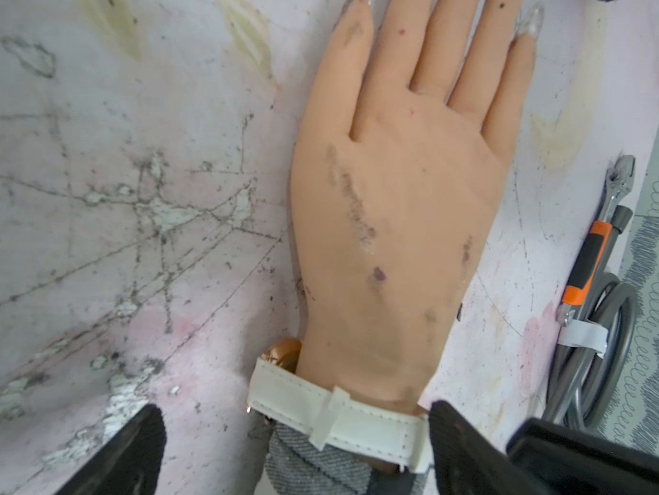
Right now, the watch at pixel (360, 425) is 0.028 metres from the gripper tips.
